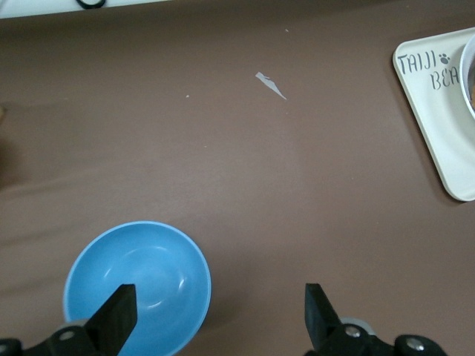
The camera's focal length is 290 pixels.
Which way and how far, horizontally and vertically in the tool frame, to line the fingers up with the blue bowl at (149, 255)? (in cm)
left 8.8 centimetres, down 3.1 centimetres
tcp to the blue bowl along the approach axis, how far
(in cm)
14.4 centimetres
